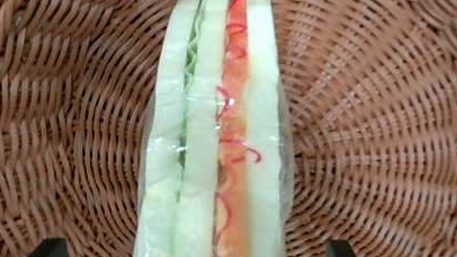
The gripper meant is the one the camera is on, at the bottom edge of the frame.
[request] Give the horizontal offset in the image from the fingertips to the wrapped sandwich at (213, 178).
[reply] Right: 0.005 meters.
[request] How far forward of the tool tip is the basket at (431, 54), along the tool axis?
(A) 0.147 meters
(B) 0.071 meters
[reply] (B)
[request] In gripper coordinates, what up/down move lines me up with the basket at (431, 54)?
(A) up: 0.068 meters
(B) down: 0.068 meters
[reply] (A)
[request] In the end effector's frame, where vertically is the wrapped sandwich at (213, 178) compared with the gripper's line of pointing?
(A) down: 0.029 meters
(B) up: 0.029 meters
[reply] (B)
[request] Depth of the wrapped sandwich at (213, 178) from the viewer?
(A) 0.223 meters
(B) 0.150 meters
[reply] (B)
